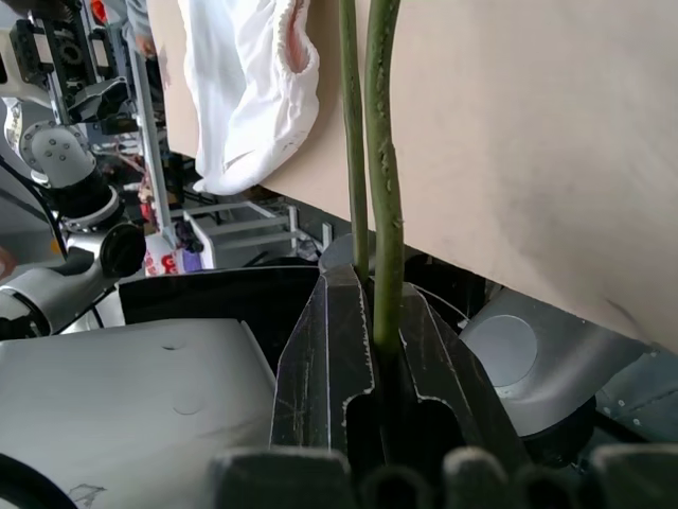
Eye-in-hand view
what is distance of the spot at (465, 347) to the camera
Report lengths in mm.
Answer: 66
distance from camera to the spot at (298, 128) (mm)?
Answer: 249
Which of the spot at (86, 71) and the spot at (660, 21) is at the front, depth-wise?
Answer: spot at (660, 21)
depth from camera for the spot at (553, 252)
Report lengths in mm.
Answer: 132
